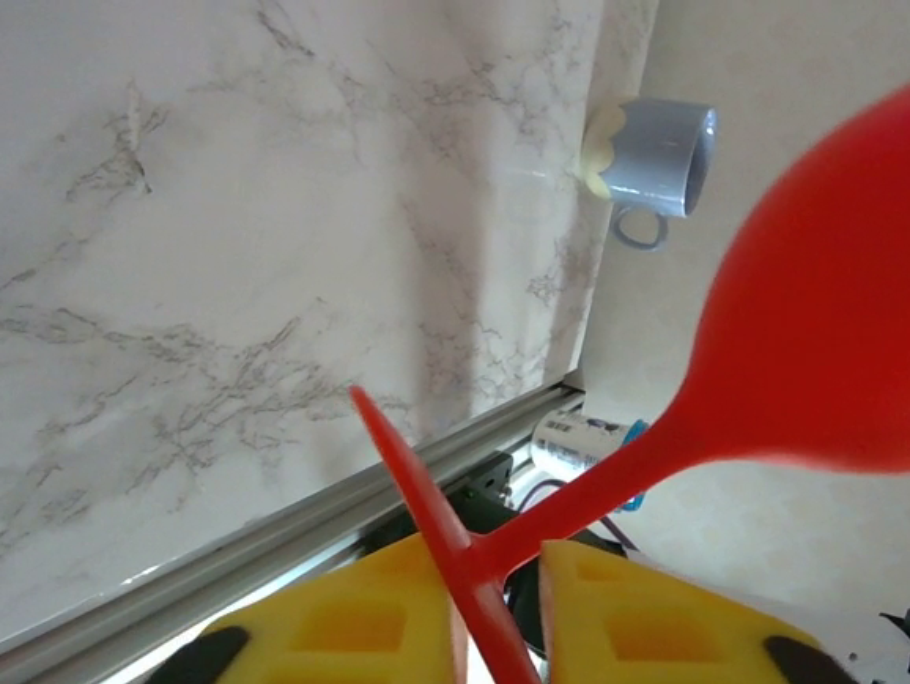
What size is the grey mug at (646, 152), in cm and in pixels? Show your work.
Physical size ≈ 12.4 cm
Endpoints: (630, 246), (656, 100)
Size in pixels = √((656 - 630)² + (246 - 100)²) = 148 px
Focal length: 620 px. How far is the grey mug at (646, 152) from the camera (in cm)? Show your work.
Distance from the camera = focal length · physical size / size in pixels = 620 · 12.4 / 148 = 51.9 cm
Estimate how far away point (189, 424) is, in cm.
24.4
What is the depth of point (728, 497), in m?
0.705
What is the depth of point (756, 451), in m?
0.117
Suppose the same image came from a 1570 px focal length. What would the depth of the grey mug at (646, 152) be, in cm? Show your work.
Distance from the camera = focal length · physical size / size in pixels = 1570 · 12.4 / 148 = 131.5 cm
